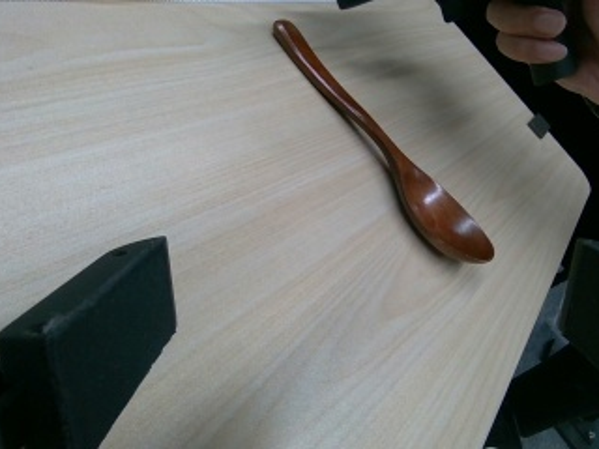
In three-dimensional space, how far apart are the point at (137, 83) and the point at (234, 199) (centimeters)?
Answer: 6.4 centimeters.
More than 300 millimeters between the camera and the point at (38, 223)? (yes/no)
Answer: No.
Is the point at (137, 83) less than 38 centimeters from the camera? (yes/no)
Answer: Yes.
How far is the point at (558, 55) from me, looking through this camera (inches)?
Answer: 8.7 inches.
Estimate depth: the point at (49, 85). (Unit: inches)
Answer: 6.1 inches.
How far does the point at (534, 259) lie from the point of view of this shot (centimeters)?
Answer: 26.4 centimeters.
